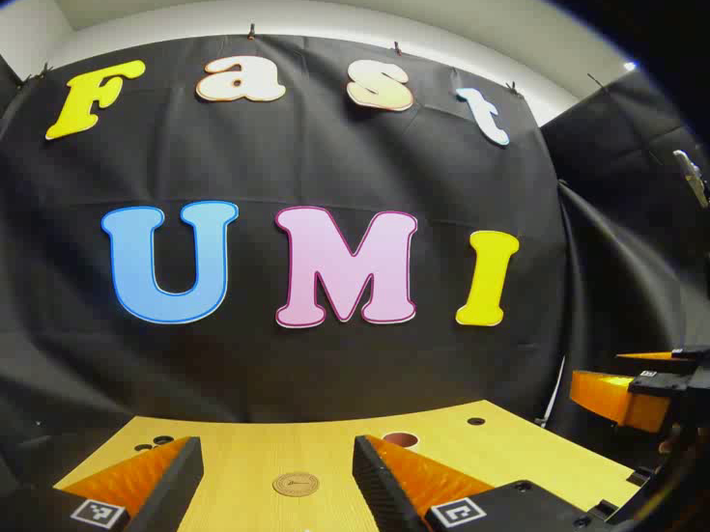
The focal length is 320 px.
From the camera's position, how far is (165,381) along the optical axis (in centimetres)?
58.5

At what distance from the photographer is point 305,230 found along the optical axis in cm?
69.9

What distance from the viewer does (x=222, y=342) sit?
0.633 metres

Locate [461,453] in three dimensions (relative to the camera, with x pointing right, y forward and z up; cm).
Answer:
(26.5, 53.3, -43.8)

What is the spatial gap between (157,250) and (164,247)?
18 mm

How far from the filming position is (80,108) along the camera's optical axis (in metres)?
0.513

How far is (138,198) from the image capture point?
574mm

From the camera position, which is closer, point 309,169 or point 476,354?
point 309,169

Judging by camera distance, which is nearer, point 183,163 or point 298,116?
point 183,163

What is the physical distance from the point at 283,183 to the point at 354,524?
792 millimetres

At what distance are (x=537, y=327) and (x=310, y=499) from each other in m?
0.910

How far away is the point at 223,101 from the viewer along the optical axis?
26.23 inches

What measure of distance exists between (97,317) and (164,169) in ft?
1.434

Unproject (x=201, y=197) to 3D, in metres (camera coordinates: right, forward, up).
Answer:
(-0.338, 0.628, 0.188)

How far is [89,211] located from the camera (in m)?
0.521

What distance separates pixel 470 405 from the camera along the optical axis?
84.5 cm
